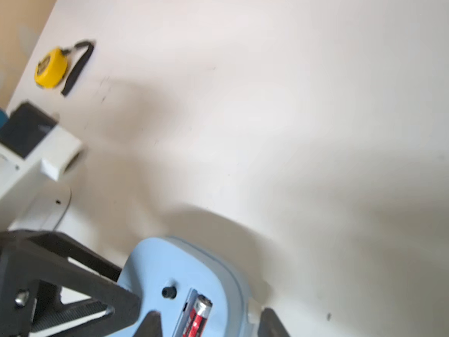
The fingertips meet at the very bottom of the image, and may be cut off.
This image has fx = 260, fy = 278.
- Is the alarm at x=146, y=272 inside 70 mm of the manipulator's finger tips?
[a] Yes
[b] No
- [b]
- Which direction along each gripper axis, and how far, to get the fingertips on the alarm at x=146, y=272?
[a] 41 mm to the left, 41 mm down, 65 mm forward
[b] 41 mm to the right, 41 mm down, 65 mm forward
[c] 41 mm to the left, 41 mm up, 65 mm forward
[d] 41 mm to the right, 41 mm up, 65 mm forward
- [a]
